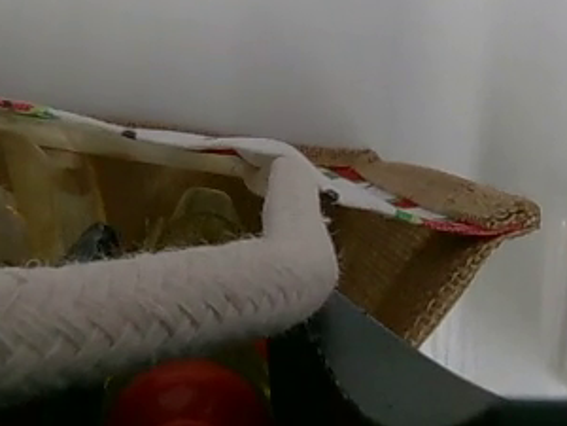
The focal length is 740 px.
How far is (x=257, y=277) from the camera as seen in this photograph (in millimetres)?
88

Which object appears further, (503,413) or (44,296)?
(44,296)

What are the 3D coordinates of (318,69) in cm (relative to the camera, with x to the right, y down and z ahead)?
(1.5, -6.1, 31.4)

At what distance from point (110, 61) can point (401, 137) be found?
127mm

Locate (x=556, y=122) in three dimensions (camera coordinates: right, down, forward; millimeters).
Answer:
(116, -39, 327)

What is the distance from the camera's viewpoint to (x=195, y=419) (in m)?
0.095

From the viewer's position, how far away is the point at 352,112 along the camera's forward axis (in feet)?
1.037

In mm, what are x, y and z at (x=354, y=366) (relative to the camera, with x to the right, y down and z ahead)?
(8, 17, 85)

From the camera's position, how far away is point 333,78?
315 mm

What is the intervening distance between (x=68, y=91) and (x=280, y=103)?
0.293ft

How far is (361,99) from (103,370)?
0.256 m

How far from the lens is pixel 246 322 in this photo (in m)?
0.086

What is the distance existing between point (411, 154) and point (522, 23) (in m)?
0.076

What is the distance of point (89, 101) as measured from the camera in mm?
303

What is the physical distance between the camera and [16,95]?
300 mm

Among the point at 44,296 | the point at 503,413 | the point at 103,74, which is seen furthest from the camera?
the point at 103,74

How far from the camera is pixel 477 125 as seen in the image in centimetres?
32.3

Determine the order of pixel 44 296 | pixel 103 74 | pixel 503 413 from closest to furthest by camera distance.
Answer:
pixel 503 413
pixel 44 296
pixel 103 74

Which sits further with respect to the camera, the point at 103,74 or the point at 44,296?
the point at 103,74

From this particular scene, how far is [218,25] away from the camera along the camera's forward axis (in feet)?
1.012

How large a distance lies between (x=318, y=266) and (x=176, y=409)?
0.026 m

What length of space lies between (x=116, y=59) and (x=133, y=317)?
0.247m
